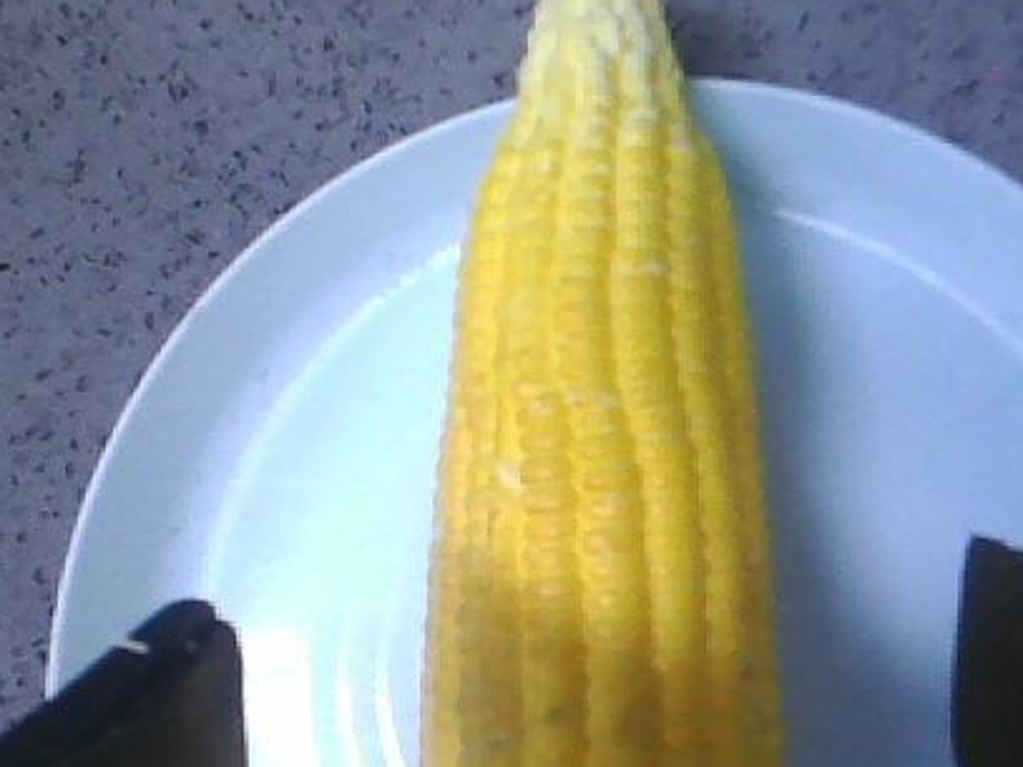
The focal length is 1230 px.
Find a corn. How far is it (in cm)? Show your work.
Pixel: (604, 526)
Edges: (443, 456), (760, 456)
Apparent span = 760 - 443 = 317 px
True span ~ 4.4 cm
Depth = focal length * true span / apparent span = 1230 * 4.4 / 317 = 17.1 cm
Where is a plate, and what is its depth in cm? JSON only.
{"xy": [968, 348], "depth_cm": 19.6}
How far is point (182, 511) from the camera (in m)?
0.211
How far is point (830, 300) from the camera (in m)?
0.205
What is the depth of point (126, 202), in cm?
23.8
